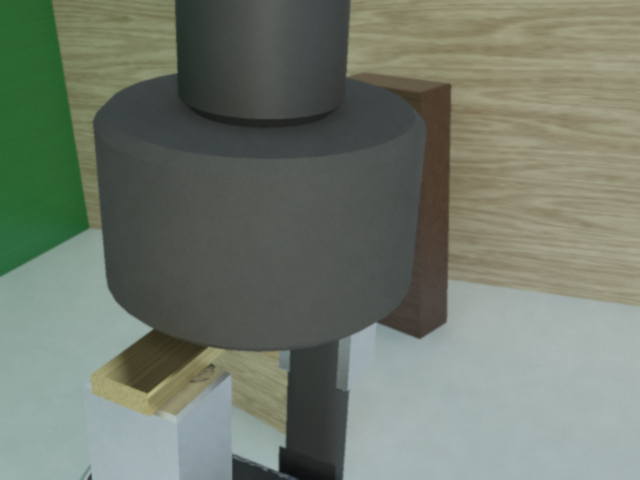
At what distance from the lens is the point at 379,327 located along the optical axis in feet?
8.067

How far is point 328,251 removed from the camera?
0.578 feet

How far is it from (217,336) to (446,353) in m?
2.174

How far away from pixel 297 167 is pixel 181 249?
0.104 ft

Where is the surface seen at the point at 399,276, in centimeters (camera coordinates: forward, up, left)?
(19.8, -0.9, -1.9)

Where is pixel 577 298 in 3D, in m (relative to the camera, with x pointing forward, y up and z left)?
(2.577, -0.187, -0.822)

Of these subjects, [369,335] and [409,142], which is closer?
[409,142]

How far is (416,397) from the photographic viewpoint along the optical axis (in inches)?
82.79

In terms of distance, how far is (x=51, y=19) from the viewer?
9.885 ft

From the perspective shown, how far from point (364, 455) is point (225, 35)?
180.8 cm

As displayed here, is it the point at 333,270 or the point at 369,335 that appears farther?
the point at 369,335

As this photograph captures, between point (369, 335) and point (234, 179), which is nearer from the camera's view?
point (234, 179)

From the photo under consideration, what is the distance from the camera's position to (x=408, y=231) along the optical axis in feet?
0.642

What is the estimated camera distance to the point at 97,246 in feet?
10.384

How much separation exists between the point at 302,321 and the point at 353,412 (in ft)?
6.301

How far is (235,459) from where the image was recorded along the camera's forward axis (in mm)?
278

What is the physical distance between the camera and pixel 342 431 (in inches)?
11.01

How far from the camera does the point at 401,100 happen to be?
20.9 centimetres

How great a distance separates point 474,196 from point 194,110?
247.0 centimetres

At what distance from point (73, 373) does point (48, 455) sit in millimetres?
375

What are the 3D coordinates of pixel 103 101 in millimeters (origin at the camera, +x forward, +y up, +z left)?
(3079, 528, 826)
